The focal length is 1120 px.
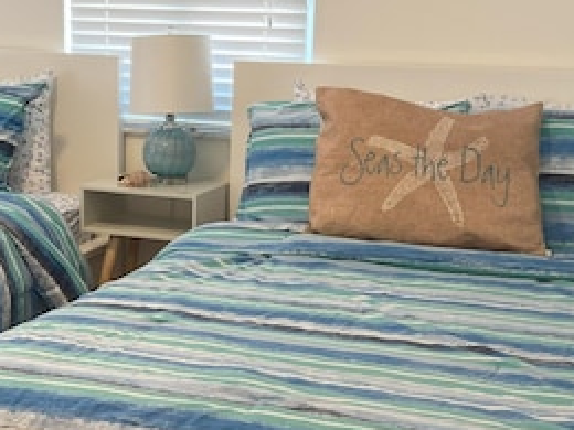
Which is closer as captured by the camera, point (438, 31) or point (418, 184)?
point (418, 184)

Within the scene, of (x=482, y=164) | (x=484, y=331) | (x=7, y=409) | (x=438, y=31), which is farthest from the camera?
(x=438, y=31)

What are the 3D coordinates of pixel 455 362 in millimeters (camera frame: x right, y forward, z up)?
(289, 1956, -256)

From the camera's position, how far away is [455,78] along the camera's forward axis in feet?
10.6

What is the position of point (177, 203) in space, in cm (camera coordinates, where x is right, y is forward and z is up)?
(-36, 361, 4)

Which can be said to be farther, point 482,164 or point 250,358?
point 482,164

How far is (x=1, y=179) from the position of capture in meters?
3.40

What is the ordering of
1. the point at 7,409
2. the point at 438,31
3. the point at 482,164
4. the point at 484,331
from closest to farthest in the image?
the point at 7,409 → the point at 484,331 → the point at 482,164 → the point at 438,31

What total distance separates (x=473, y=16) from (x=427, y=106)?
1.45 feet

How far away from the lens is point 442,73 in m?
3.24

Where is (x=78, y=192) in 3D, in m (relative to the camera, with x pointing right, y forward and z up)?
(-0.70, 3.70, 0.07)

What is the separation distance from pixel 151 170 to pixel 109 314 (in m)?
1.34

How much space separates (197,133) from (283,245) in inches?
38.5

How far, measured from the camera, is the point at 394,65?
3.32 metres

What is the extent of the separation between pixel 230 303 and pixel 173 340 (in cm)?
28

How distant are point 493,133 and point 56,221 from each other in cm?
130

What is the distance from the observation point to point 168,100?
3290 mm

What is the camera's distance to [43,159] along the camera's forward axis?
11.6 feet

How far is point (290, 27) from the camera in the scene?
11.5 ft

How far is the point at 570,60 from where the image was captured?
10.5 feet

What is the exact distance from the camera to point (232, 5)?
11.6 ft

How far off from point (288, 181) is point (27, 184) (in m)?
0.99

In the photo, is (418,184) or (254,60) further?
(254,60)
